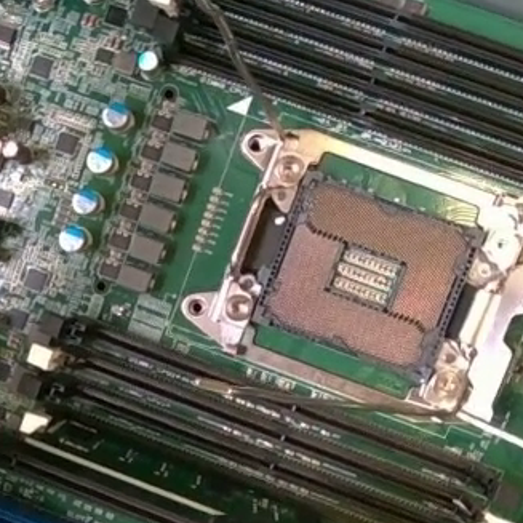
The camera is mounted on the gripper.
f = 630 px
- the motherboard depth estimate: 20.1 cm
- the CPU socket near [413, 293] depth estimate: 20.0 cm
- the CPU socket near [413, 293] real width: 8.5 cm
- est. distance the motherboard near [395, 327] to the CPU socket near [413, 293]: 1.2 cm
